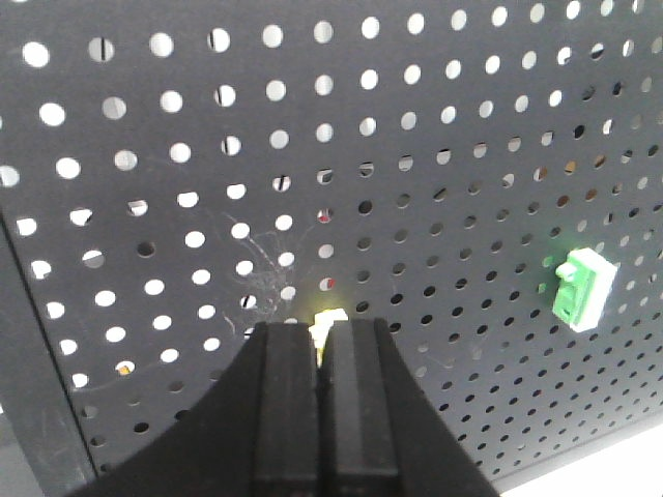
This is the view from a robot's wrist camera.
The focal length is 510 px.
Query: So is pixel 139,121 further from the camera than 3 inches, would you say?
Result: Yes.
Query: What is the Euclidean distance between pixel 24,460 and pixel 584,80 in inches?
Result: Approx. 10.8 inches.
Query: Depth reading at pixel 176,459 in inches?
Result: Approx. 2.6 inches.
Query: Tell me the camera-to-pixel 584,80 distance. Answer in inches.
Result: Approx. 8.1 inches.
